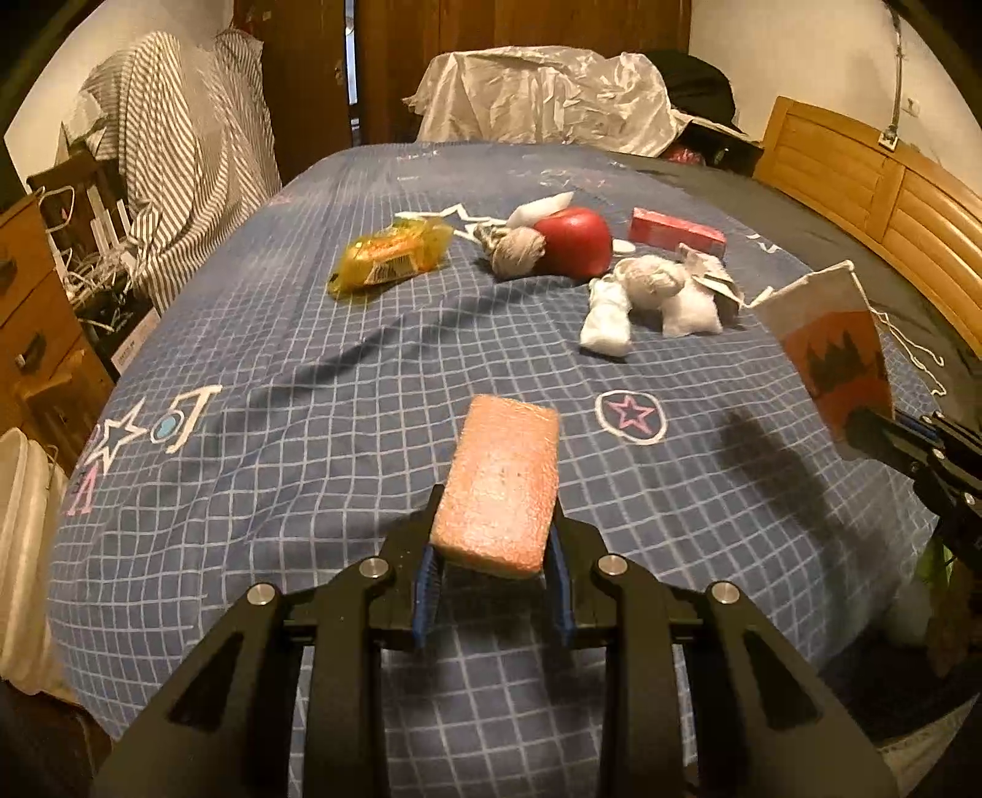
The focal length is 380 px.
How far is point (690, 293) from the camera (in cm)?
26.3
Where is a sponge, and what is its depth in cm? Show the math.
Position in the image: (501, 488)
Opposite edges: (448, 473), (556, 499)
Size in pixels = sqrt((556 - 448)**2 + (499 - 473)**2) = 111 px
Real size ~ 3.0 cm
Depth = focal length * real size / size in pixels = 380 * 3.0 / 111 = 10.3 cm
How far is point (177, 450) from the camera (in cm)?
15.5
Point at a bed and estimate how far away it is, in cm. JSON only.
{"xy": [307, 368], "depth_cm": 20.3}
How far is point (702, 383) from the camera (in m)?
0.22
